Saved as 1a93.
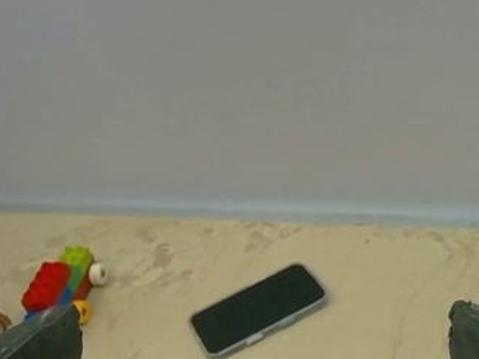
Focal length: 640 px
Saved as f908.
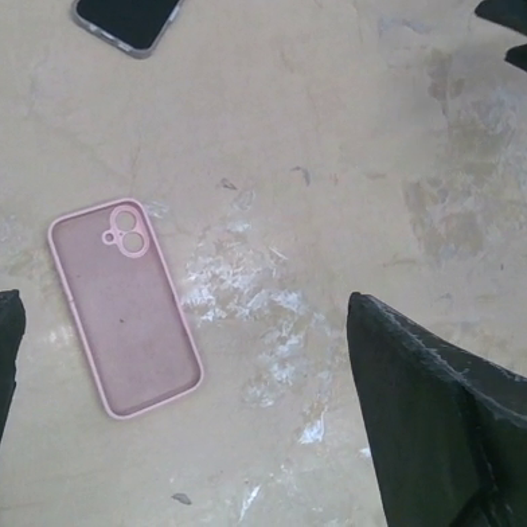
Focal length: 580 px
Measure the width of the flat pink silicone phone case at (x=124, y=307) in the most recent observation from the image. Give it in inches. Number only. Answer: 3
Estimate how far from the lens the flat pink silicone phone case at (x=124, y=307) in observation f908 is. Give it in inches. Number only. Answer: 17
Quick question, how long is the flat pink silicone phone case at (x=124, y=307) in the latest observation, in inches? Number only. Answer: 6
